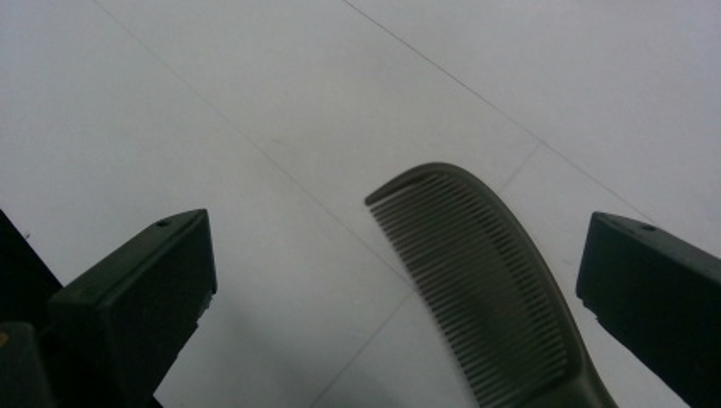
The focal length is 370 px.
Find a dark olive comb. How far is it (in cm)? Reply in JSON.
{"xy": [485, 281], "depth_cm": 15.8}
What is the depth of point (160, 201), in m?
0.179
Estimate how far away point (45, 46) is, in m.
0.207
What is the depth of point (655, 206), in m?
0.164
